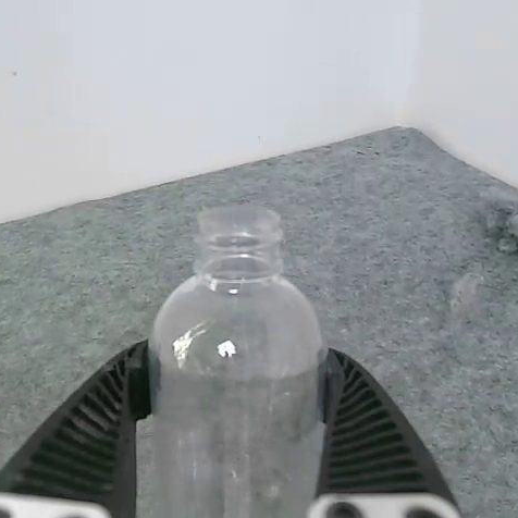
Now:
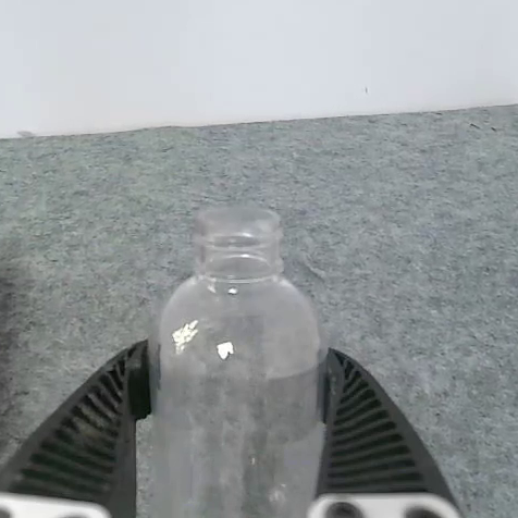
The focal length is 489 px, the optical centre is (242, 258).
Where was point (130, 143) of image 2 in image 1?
[47, 224]
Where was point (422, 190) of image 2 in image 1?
[322, 221]
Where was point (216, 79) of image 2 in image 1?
[119, 152]
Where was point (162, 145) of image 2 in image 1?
[79, 221]
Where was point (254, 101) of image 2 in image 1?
[159, 165]
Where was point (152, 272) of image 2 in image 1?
[84, 346]
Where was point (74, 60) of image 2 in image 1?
out of view
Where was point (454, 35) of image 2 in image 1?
[325, 79]
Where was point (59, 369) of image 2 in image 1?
[4, 458]
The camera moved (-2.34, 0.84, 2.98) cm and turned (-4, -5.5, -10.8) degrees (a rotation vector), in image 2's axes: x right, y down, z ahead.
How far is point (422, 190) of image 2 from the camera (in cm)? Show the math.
Match in image 1: (322, 221)
Lens distortion: small
Without the rotation = (322, 221) rotated by (4, 5.5, 10.8) degrees = (381, 206)
Parallax in x = 381 − 422 = -41 px
Pixels from centre = 381 − 242 = 139 px
Depth = (focal length × move right − pixels from centre × move ahead) ÷ parallax = (489 × (-2.34) − 139 × 2.98) ÷ (-41) = (-1144.26 − 414.22) ÷ (-41) = -1558.48 ÷ (-41) = 38.0 cm
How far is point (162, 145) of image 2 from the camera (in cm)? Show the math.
Match in image 1: (79, 221)
Lens distortion: small
Without the rotation = (79, 221) rotated by (4, 5.5, 10.8) degrees = (141, 163)
Parallax in x = 141 − 162 = -21 px
Pixels from centre = 141 − 242 = -101 px
Depth = (focal length × move right − pixels from centre × move ahead) ÷ parallax = (489 × (-2.34) − (-101) × 2.98) ÷ (-21) = (-1144.26 − (-300.98)) ÷ (-21) = -843.28 ÷ (-21) = 40.2 cm
